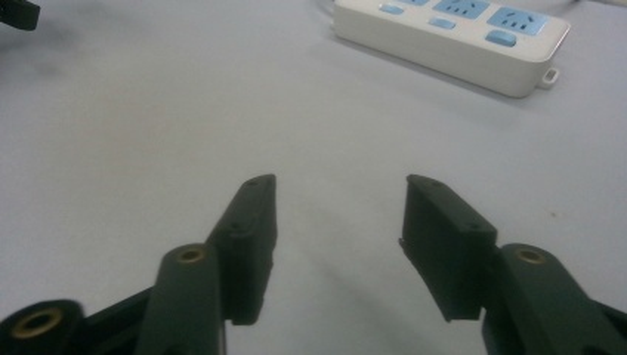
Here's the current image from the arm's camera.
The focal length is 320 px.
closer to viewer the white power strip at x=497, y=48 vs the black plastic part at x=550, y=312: the black plastic part
